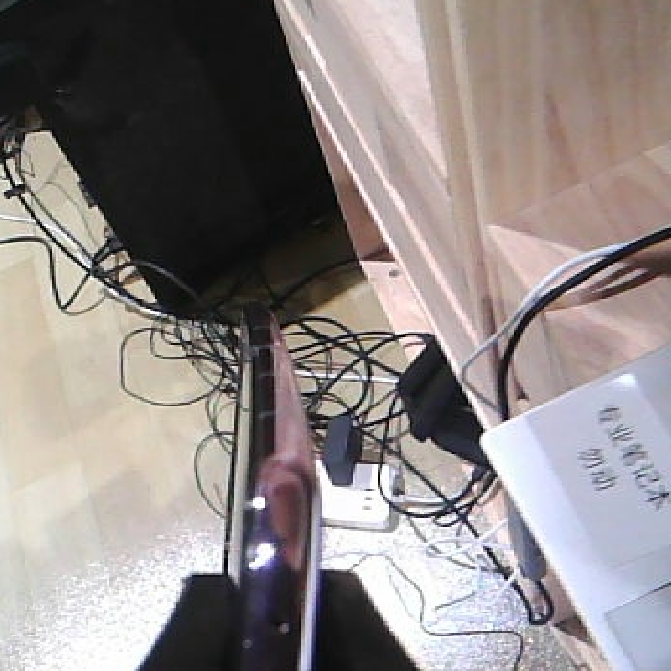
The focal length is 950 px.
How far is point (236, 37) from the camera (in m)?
1.301
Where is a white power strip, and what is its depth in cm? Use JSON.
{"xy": [357, 505], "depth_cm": 127.8}
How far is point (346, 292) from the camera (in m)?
1.512
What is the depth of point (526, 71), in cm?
43.2
